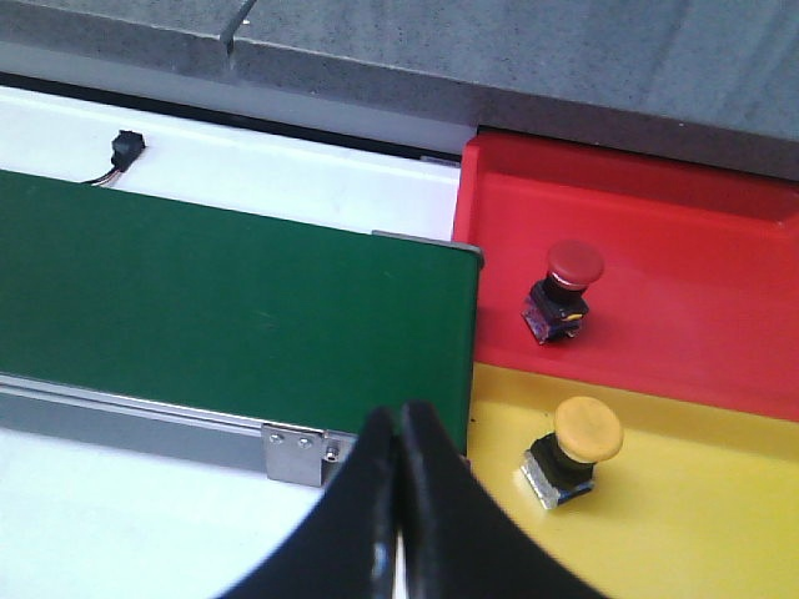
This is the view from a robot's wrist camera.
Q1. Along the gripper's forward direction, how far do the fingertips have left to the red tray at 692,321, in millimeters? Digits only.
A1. 352

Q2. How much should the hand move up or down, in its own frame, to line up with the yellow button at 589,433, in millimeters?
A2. down by 123

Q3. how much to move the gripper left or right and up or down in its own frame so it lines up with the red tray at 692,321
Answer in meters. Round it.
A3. right by 0.23 and down by 0.13

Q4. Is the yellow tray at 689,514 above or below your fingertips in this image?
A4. below

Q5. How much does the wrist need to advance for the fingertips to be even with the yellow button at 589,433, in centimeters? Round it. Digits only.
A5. 19

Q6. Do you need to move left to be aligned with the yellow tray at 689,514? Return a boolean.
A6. false

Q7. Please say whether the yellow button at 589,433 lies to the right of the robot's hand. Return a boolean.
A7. true

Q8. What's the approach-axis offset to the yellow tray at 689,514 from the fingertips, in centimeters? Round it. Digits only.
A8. 22

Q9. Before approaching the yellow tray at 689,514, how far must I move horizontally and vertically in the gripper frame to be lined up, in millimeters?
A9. right by 180 and down by 200

